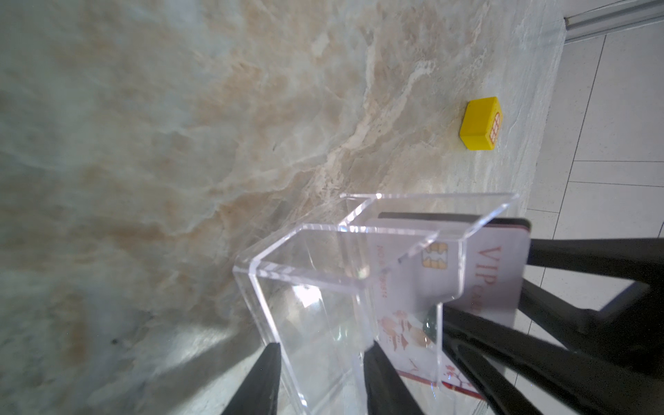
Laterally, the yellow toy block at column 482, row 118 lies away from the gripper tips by 13.6 centimetres right.
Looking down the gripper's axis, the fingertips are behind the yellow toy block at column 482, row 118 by 14.1 centimetres.
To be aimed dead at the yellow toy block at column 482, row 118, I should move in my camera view up.
